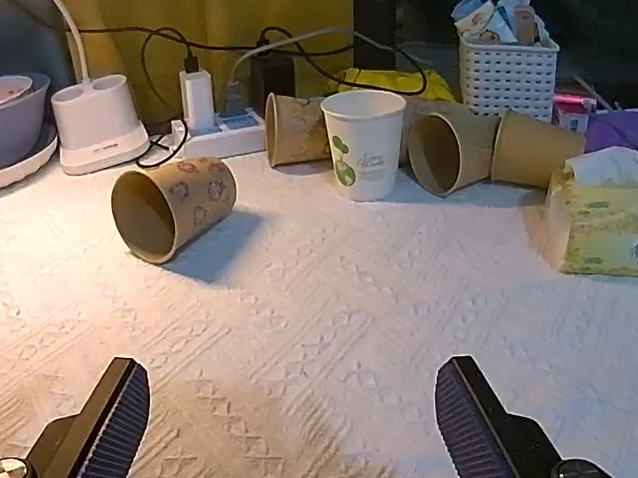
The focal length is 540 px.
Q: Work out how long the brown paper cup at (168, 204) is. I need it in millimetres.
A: 100 mm
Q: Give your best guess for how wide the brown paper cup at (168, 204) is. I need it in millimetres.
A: 60 mm
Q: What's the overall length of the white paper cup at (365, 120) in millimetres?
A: 99 mm
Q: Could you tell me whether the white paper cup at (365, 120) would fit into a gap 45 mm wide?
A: nope
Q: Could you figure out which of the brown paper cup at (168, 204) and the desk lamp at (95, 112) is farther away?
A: the desk lamp
